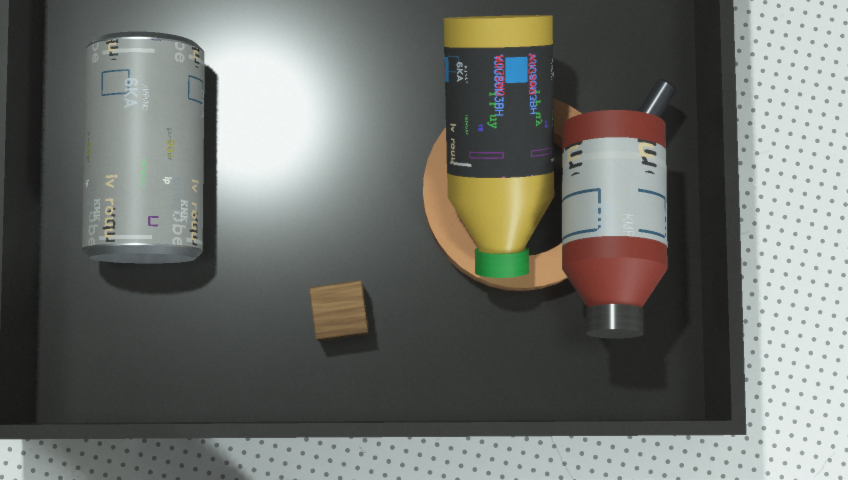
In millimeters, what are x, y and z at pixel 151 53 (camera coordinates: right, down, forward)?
(-148, -102, 793)

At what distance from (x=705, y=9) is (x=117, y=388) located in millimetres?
400

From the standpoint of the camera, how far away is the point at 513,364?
2.754ft

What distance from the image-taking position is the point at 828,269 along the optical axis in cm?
84.9

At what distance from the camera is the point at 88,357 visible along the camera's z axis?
83.9 cm

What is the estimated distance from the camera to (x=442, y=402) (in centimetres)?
83.7

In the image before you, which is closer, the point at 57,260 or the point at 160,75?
the point at 160,75

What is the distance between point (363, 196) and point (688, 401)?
0.728 feet

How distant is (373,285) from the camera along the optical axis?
2.770 feet

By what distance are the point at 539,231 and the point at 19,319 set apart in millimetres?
298

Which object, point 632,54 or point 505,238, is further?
point 632,54

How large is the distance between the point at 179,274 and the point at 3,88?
0.145m

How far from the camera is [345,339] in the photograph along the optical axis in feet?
2.758

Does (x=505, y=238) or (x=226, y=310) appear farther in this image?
(x=226, y=310)

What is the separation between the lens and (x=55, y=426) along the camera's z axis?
763 millimetres

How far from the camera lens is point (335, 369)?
2.752 ft

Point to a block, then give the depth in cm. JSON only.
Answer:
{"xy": [339, 311], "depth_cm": 81.3}

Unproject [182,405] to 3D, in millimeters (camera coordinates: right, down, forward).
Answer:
(-139, 95, 836)

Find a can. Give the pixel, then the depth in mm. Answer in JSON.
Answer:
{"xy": [143, 148], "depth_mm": 787}
